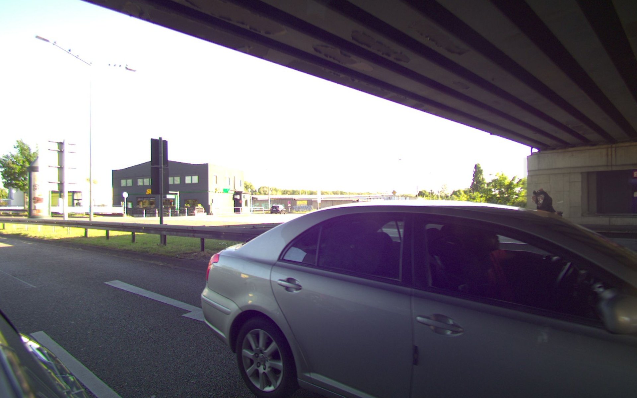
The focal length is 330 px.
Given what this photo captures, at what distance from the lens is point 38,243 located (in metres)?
13.9

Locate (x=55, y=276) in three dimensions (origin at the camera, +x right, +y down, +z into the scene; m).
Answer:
(-5.52, 1.64, 7.08)

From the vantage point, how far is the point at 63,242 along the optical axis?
41.4 ft

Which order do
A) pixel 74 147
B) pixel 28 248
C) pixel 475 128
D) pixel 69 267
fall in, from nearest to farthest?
pixel 69 267 → pixel 28 248 → pixel 475 128 → pixel 74 147

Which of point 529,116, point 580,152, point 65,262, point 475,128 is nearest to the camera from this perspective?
point 65,262

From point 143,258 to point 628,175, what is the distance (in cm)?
2417

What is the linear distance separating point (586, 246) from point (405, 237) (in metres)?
1.40

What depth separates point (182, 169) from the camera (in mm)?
48900

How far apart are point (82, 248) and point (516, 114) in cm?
1727

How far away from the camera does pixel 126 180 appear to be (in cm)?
5234

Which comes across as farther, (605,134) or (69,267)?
(605,134)

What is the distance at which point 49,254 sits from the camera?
10543 mm

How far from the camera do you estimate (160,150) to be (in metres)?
11.0

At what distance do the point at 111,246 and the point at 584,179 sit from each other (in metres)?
24.5

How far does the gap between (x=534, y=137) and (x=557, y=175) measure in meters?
4.23

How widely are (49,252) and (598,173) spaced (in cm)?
2692

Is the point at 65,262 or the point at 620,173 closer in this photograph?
the point at 65,262

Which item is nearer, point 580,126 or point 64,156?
point 580,126

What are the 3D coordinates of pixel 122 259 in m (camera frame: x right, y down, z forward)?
(-5.29, 1.67, 9.16)

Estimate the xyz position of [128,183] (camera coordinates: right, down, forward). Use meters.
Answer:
(-29.13, -2.17, 52.13)

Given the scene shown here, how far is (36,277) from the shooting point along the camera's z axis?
6.99m

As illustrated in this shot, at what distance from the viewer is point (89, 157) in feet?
62.9

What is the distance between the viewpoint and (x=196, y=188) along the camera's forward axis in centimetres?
4827
